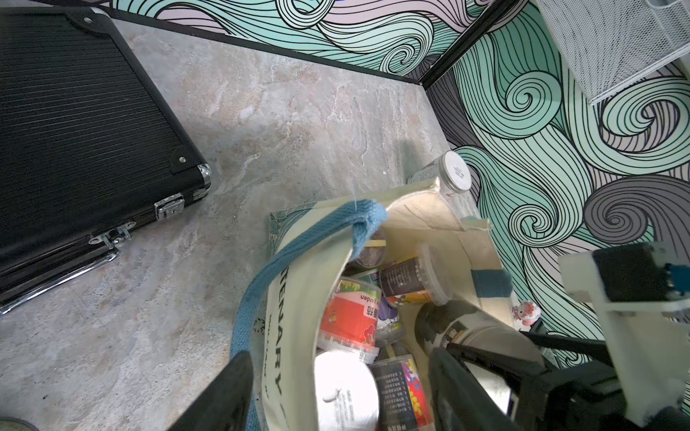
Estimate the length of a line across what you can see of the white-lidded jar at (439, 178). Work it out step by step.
True size ≈ 8.1 cm
Edges: (429, 163), (452, 197)
Apparent size = √((452 − 429)² + (197 − 163)²) = 41 px
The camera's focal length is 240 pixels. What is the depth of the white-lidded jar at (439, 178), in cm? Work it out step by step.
Depth = focal length × true size / apparent size = 240 × 8.1 / 41 = 47.4 cm
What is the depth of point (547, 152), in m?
0.596
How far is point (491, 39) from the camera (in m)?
0.627
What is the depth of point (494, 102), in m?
0.655
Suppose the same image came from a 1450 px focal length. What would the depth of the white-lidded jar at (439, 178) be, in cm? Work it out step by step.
Depth = focal length × true size / apparent size = 1450 × 8.1 / 41 = 286.5 cm
